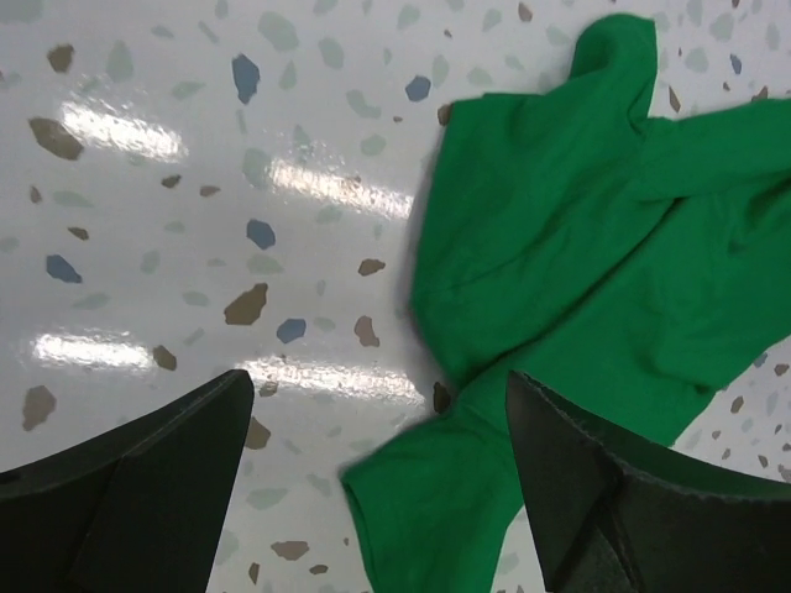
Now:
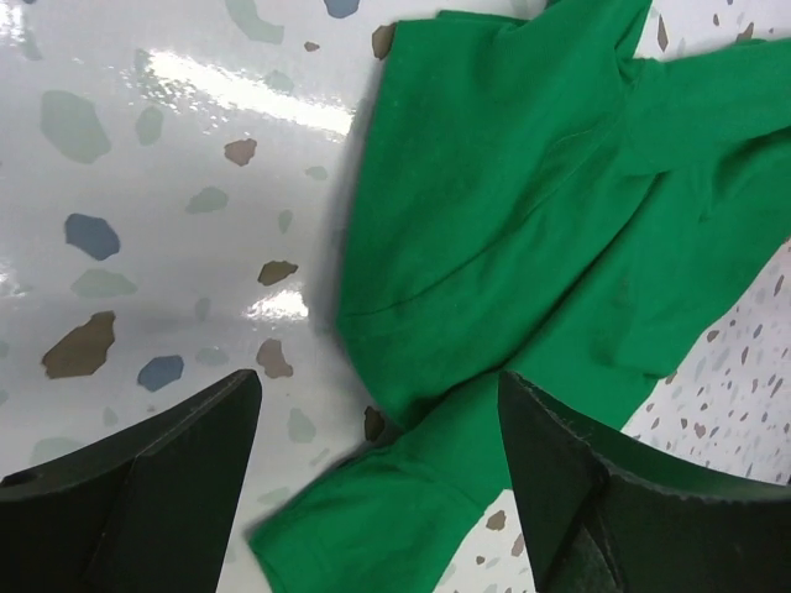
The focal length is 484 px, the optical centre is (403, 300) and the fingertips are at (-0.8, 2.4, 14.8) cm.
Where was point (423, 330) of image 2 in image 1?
[475, 307]
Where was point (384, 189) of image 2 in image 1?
[446, 209]
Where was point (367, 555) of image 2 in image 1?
[434, 511]
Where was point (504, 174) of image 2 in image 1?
[534, 197]
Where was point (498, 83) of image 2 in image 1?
[526, 134]
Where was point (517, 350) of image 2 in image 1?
[552, 328]
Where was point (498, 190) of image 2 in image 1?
[530, 209]
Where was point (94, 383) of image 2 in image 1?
[251, 331]
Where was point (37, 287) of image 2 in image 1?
[228, 263]
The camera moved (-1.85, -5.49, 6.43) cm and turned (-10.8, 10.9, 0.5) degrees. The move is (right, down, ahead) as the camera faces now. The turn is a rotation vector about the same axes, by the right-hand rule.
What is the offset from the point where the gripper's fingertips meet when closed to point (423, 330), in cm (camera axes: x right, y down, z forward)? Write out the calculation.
Same point in image 1: (475, 307)
Lens distortion: small
With the camera's turn undone = (475, 307) rotated by (10.8, -10.9, -0.5) degrees = (382, 215)
Parallax in y = 215 - 330 = -115 px
Pixels from centre = 215 - 300 = -85 px
Depth = (focal length * move down - pixels from centre * move ahead) / parallax = (484 * (-5.49) - (-85) * 6.43) / (-115) = (-2657.16 - (-546.55)) / (-115) = -2110.61 / (-115) = 18.4 cm
Right of the camera = (x - centre x) * depth / focal length = (423 - 403) * 18.4 / 484 = 0.8 cm
Down from the camera = (y - centre y) * depth / focal length = (330 - 300) * 18.4 / 484 = 1.1 cm
Offset = (right, down, depth) - fingertips = (0.8, 1.1, 18.4) - (-0.8, 2.4, 14.8) = (1.6, -1.3, 3.6) cm
If I closed now, would that point be between the fingertips? no
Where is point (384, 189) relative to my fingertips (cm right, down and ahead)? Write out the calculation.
Same point in image 1: (446, 209)
Lens distortion: small
With the camera's turn undone = (446, 209) rotated by (10.8, -10.9, -0.5) degrees = (352, 109)
Parallax in y = 109 - 189 = -80 px
Pixels from centre = 109 - 300 = -191 px
Depth = (focal length * move down - pixels from centre * move ahead) / parallax = (484 * (-5.49) - (-191) * 6.43) / (-80) = (-2657.16 - (-1228.13)) / (-80) = -1429.03 / (-80) = 17.9 cm
Right of the camera = (x - centre x) * depth / focal length = (384 - 403) * 17.9 / 484 = -0.7 cm
Down from the camera = (y - centre y) * depth / focal length = (189 - 300) * 17.9 / 484 = -4.1 cm
Offset = (right, down, depth) - fingertips = (-0.7, -4.1, 17.9) - (-0.8, 2.4, 14.8) = (0.1, -6.5, 3.1) cm
If I closed now, would that point be between the fingertips? no
